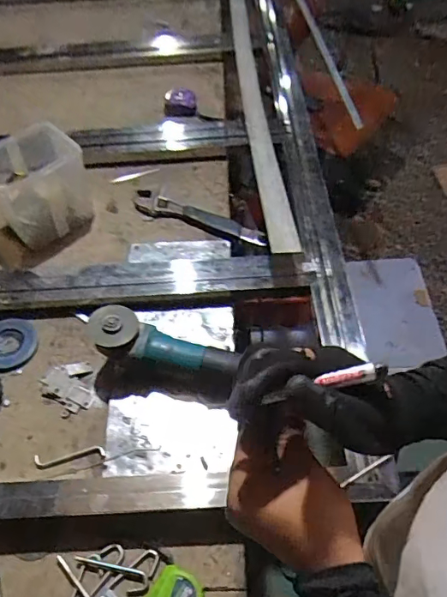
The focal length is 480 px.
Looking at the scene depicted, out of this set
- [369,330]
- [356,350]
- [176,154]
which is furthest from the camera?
[369,330]

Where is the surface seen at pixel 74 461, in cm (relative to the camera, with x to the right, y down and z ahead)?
(-21.3, 23.2, 65.7)

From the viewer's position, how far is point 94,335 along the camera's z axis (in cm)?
66.1

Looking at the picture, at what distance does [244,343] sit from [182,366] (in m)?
0.986

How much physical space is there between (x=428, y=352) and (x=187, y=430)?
130.7cm

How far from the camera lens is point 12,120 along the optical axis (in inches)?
45.74

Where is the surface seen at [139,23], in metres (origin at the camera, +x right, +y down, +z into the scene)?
(-0.194, -0.614, 1.151)

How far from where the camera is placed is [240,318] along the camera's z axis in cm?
164.6

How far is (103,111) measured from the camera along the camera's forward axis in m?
1.149

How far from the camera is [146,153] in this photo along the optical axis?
100.4 cm

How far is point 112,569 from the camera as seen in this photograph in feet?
1.852

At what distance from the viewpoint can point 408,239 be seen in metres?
2.064

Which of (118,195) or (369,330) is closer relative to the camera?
(118,195)

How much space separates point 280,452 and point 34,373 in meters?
0.515

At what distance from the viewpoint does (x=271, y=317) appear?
5.436 feet

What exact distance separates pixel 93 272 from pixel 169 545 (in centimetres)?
45.5

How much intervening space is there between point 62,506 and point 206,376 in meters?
0.262

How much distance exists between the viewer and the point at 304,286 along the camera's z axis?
829 mm

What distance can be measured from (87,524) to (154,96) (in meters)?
0.927

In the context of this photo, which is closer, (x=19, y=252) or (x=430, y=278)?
(x=19, y=252)

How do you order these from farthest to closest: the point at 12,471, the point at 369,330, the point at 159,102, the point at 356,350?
the point at 369,330
the point at 159,102
the point at 356,350
the point at 12,471

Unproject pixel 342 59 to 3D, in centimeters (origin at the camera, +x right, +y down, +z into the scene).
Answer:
(35.7, -71.3, 156.6)
